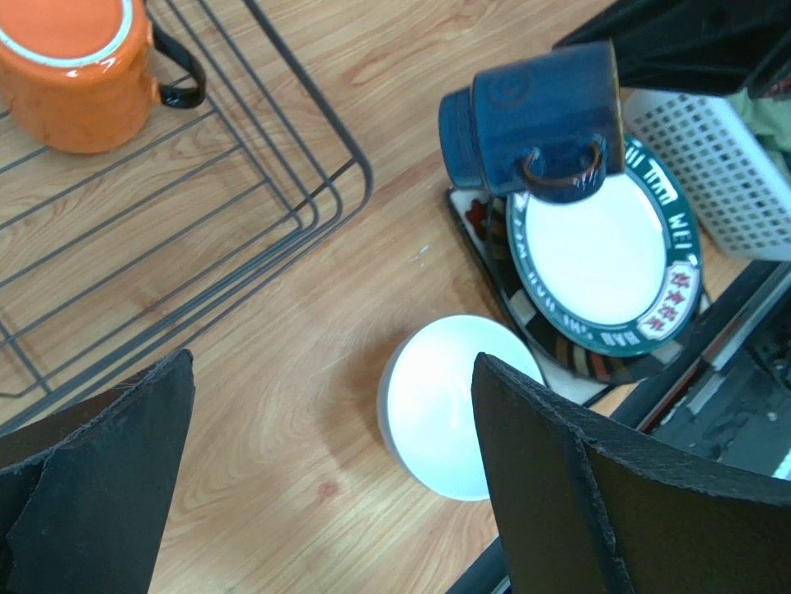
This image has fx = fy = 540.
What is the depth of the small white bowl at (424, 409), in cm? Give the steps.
Actual size ≈ 11.7 cm
Edge pixels: (414, 477), (491, 320)
Size in pixels = sqrt((491 - 414)^2 + (477 - 320)^2) = 175 px
Depth = focal length * actual size / size in pixels = 540 * 11.7 / 175 = 36.1 cm
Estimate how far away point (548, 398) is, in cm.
11.0
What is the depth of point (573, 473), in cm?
8.6
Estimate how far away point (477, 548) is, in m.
0.40
